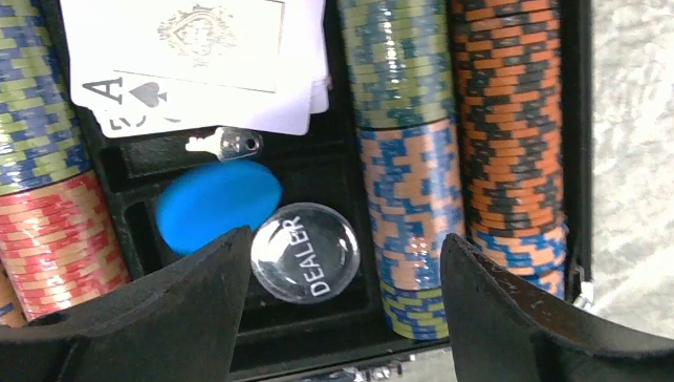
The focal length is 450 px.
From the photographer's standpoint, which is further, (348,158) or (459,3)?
(348,158)

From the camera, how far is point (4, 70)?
0.15m

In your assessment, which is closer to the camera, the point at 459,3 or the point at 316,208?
the point at 459,3

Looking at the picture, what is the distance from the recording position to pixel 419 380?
0.25 m

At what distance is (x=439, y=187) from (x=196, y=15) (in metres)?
0.11

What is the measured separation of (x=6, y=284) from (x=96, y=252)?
0.141 feet

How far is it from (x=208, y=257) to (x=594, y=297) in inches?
8.82

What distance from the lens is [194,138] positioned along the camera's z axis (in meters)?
0.20

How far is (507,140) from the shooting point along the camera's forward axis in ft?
0.55

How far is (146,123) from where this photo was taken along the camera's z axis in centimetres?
17.9

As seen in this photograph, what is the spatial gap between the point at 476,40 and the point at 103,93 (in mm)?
140

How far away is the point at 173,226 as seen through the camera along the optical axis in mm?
177

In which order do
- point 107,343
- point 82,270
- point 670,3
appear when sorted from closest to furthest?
point 107,343 → point 82,270 → point 670,3

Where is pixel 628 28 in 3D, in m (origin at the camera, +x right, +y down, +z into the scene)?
(0.138, -0.077, 0.203)

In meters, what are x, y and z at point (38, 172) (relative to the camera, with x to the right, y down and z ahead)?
(-0.105, -0.006, 0.164)

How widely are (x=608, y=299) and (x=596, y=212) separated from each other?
0.06m

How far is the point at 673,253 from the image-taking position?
9.44 inches

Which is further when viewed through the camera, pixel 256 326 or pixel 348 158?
pixel 256 326

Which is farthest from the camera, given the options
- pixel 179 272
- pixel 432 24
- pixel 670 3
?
pixel 670 3

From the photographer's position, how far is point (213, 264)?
0.11 meters

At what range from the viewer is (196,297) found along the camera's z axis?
3.99 inches

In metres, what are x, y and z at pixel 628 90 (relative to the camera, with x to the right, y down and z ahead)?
(0.143, -0.049, 0.212)

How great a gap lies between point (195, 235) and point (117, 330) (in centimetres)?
11.3
